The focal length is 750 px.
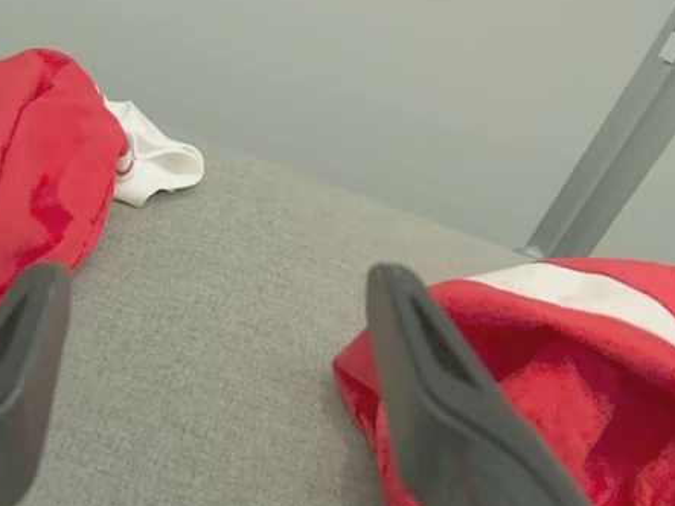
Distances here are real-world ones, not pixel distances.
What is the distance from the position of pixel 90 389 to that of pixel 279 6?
56.8 cm

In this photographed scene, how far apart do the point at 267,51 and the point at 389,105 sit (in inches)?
5.44

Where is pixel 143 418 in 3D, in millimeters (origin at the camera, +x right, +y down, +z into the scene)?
(-68, 59, 256)

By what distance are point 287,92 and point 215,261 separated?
0.467 meters

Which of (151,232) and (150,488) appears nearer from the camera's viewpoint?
(150,488)

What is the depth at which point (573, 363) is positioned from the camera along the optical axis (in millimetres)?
253

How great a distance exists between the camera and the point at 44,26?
2.444ft

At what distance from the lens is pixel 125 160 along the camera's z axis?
359 mm

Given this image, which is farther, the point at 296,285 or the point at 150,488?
the point at 296,285

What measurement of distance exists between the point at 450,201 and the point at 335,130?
15.0cm

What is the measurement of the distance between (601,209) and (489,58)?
215 mm

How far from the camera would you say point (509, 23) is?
0.755 metres

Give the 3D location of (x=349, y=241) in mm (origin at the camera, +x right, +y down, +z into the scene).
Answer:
(6, -6, 427)

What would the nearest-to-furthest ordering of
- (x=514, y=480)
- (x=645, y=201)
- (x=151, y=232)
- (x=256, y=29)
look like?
(x=514, y=480) < (x=151, y=232) < (x=256, y=29) < (x=645, y=201)

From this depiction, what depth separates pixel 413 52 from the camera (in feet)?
2.522

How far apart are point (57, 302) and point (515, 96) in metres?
0.749

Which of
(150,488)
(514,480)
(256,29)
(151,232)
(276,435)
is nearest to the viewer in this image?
(514,480)

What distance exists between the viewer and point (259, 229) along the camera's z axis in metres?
0.397

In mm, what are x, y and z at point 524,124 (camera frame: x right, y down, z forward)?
(186, -131, 808)

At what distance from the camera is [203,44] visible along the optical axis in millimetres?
759

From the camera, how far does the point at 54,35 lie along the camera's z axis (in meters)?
0.749

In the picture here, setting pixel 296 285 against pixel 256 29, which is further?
pixel 256 29

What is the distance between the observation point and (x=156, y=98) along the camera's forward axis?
78.8 centimetres
